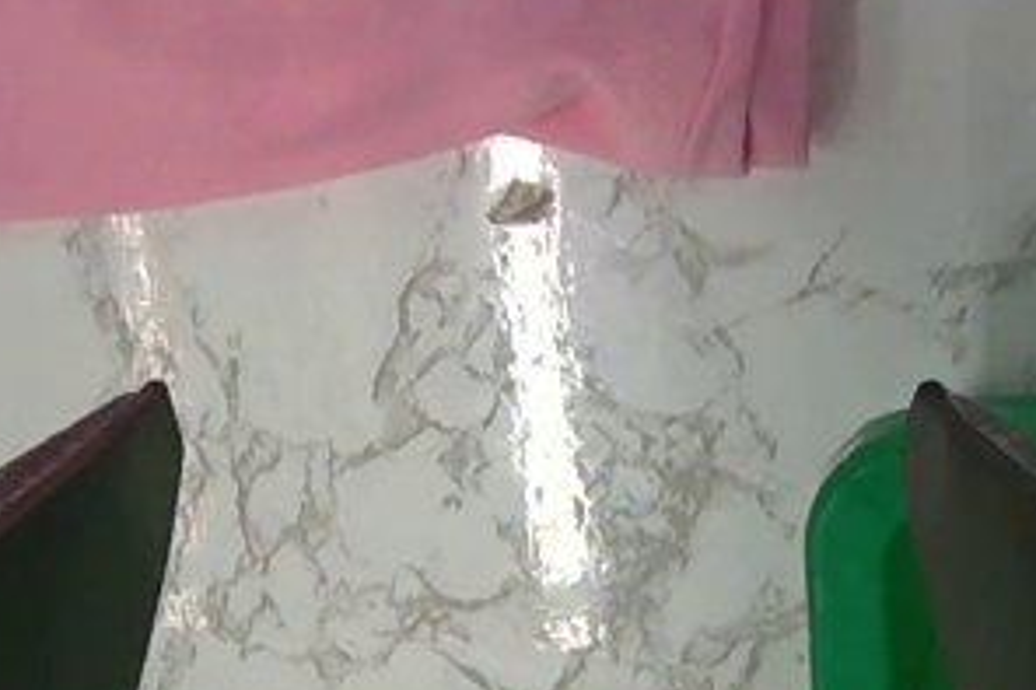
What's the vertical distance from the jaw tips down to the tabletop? About 10.7 centimetres.
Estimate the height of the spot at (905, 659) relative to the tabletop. About 5.9 centimetres.
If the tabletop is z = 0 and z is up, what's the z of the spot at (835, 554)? About 6.3 centimetres.
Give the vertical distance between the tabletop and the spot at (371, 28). About 0.0 centimetres.
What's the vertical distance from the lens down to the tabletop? About 24.0 centimetres.
